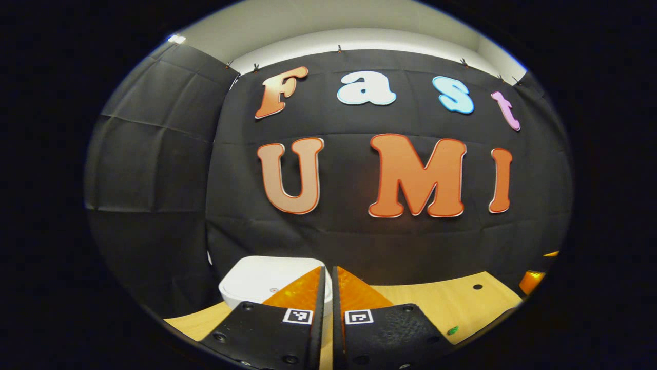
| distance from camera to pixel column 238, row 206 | 28.1 inches |
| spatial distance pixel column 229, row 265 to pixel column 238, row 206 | 15.8 inches |
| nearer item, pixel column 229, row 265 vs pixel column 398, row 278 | Pixel column 398, row 278 |
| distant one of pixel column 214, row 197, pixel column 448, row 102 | Pixel column 214, row 197 |
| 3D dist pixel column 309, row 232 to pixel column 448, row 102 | 34.8 inches |
